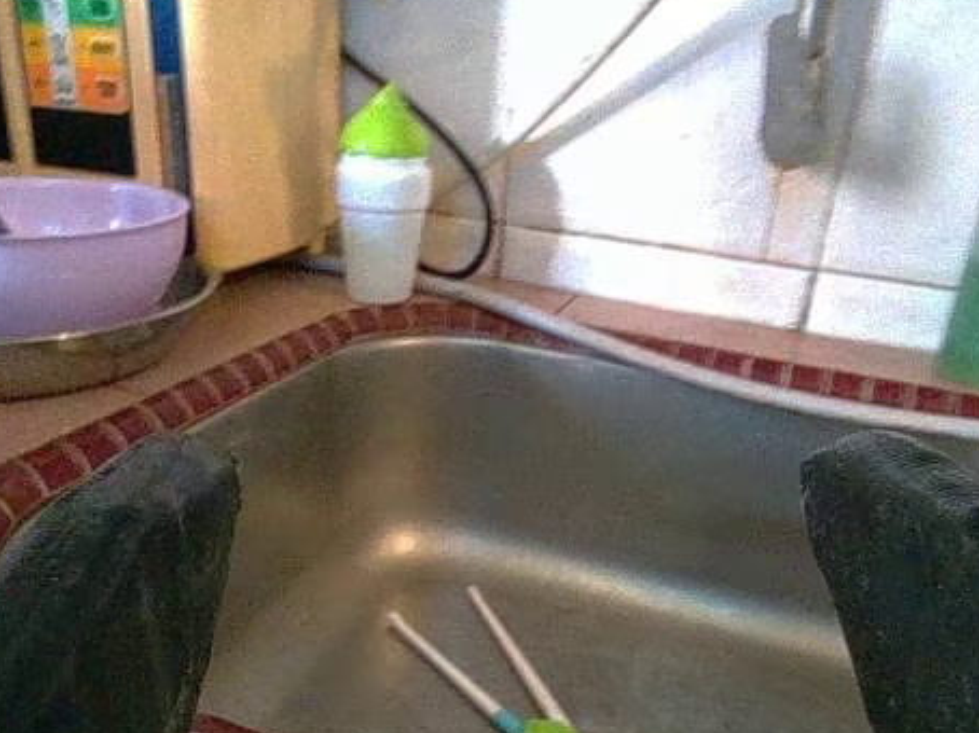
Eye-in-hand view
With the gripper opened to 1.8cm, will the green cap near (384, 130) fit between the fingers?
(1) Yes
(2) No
(2) No
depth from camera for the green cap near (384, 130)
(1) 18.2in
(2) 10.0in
(1) 18.2in
